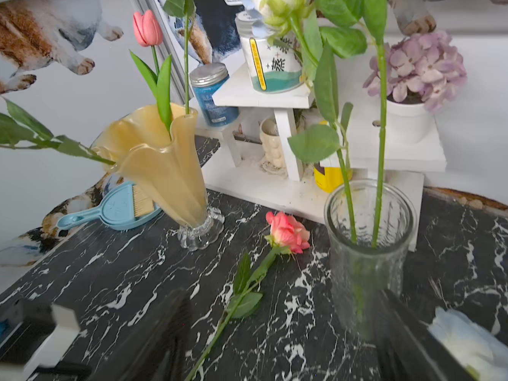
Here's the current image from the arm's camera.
Operator: If a sheet slid horizontally across the camera's lens and covered the creamy-yellow vase before the pink rose at pixel (288, 233), which side did it come in from, right or left?
Robot: Left.
Operator: If a horizontal line swept up the image from its bottom edge, which would it touch first, the pink rose at pixel (288, 233) or the creamy-yellow vase?
Robot: The pink rose.
Operator: Suppose I flip the picture like a mirror. Where does the pink rose at pixel (288, 233) land relative to the creamy-yellow vase: left or right?
Robot: Left.
